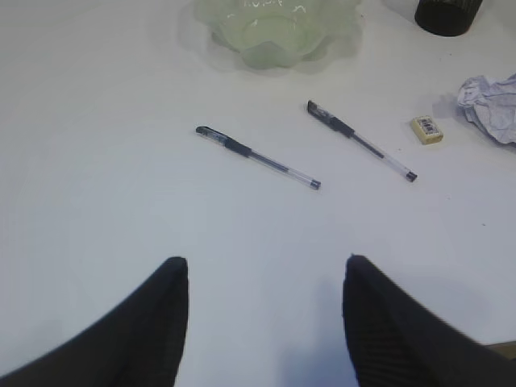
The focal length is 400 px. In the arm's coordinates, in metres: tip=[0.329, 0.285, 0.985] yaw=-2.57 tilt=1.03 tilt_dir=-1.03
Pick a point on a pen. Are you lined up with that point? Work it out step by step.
Pen: pixel (314, 109)
Spot straight below the gripper: below the picture
Error right in the picture ≈ 0.069 m
Error up in the picture ≈ 0.300 m
Picture right, in the arm's axes = (cos(yaw), sin(yaw)) = (cos(-2.57), sin(-2.57)) = (-0.841, -0.541)
Picture up, in the arm's axes = (-sin(yaw), cos(yaw)) = (0.541, -0.841)
Move = error right * picture right + error up * picture up = 0.069 * (-0.841, -0.541) + 0.300 * (0.541, -0.841) = (0.104, -0.290) m
Goal = tip + move = (0.329, 0.285) + (0.104, -0.290) = (0.433, -0.005) m
Distance to move = sqrt(0.104^2 + (-0.290)^2) = 0.308 m
Lined up (within 0.02 m)? 0.308 >= 0.02, so no
